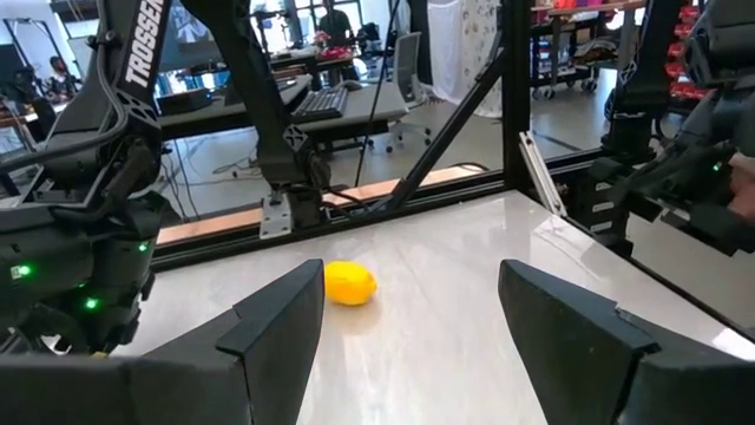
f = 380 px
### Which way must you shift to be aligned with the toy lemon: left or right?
left

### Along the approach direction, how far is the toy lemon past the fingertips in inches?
about 11.3 inches

